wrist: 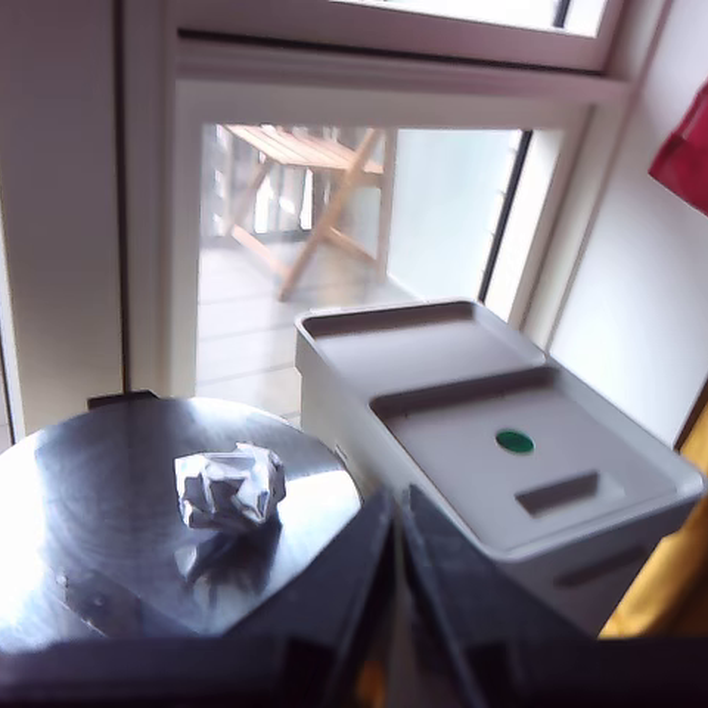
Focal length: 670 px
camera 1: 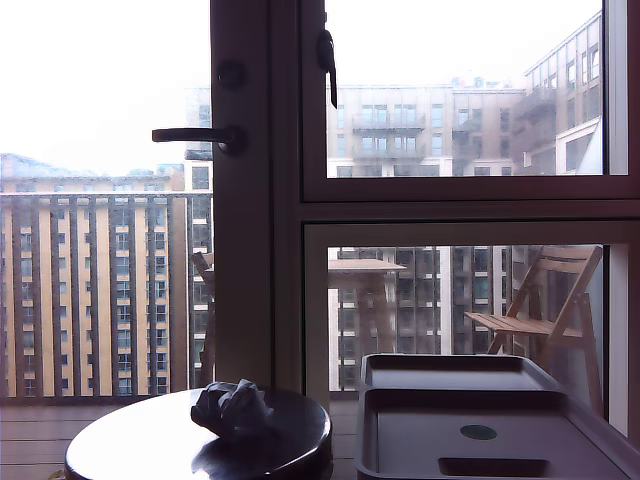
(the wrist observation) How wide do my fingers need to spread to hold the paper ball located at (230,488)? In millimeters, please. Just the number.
72
